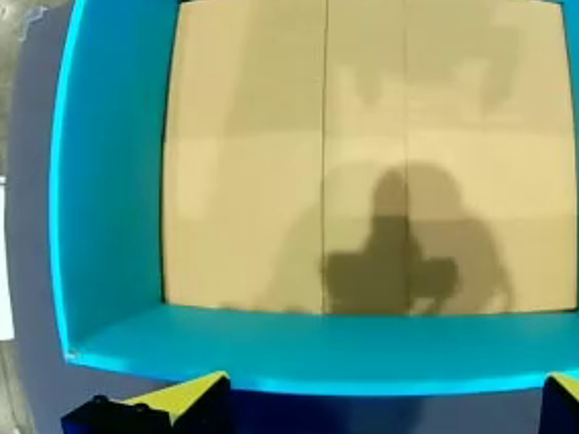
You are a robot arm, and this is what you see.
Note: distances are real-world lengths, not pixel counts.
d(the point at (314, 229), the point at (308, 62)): 13.9 cm
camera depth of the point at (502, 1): 30.6 cm
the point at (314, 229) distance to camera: 34.4 cm
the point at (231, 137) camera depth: 36.0 cm
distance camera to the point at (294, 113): 34.8 cm
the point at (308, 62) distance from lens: 34.5 cm
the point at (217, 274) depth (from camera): 36.3 cm
